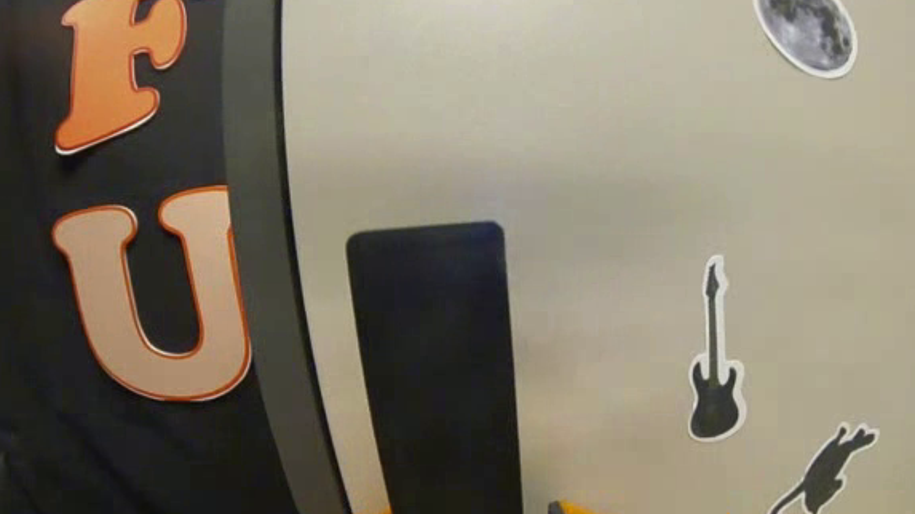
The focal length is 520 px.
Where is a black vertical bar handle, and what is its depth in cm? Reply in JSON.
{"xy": [431, 267], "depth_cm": 9.9}
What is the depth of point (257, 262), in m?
0.129
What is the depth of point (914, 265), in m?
0.147
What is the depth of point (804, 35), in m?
0.127
